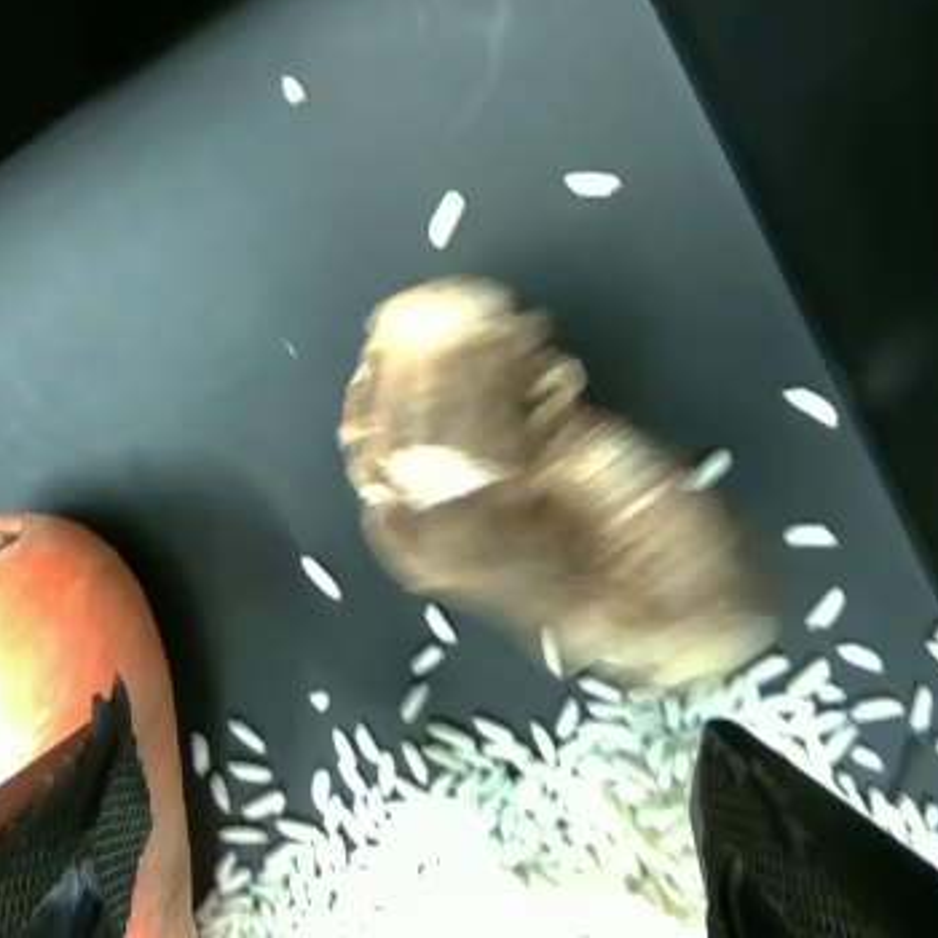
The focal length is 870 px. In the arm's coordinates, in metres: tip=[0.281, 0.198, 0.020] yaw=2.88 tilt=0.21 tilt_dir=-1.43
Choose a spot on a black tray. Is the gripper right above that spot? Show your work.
Black tray: at (76, 360)
Where the gripper would land: (430, 644)
Gap right in the image ~ -0.048 m
Gap up in the image ~ 0.040 m
Image right, in the arm's axes = (cos(yaw), sin(yaw)) = (cos(2.88), sin(2.88)) = (-0.966, 0.259)
Image up, in the arm's axes = (-sin(yaw), cos(yaw)) = (-0.259, -0.966)
Move = gap right * image right + gap up * image up = -0.048 * (-0.966, 0.259) + 0.040 * (-0.259, -0.966) = (0.036, -0.051) m
New position = tip + move = (0.281, 0.198) + (0.036, -0.051) = (0.317, 0.147) m
Length of the move = sqrt(0.036**2 + (-0.051)**2) = 0.062 m
Lined up (within 0.02 m)? 0.062 >= 0.02, so no
